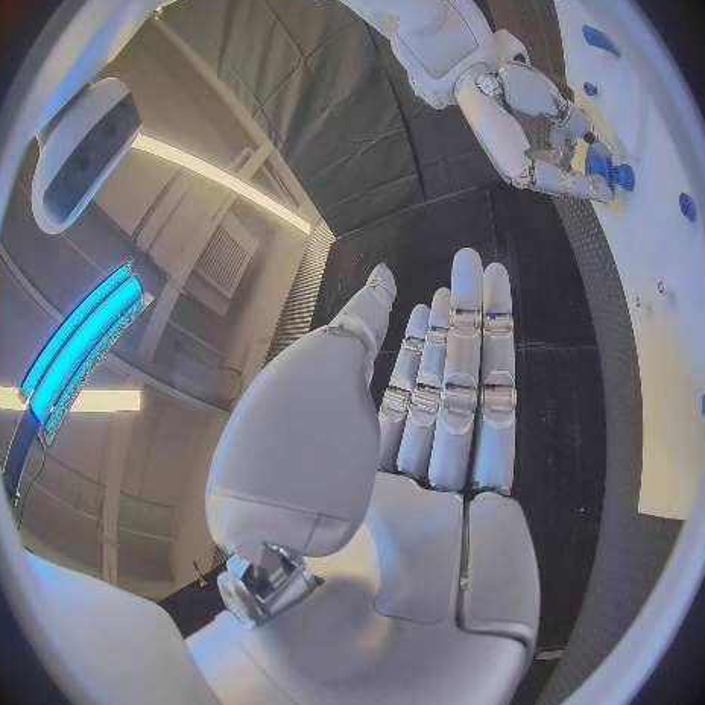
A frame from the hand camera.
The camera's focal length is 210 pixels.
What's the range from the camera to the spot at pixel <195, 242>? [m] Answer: 1.48 m
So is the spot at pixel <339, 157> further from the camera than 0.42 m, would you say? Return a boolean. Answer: true
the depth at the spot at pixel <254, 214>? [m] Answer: 1.96 m
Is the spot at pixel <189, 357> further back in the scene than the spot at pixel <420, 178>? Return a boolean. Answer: true
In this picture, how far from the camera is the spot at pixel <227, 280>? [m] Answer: 1.81 m
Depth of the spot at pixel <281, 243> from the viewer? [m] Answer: 2.12 m
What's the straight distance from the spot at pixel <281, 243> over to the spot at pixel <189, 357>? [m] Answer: 1.36 m
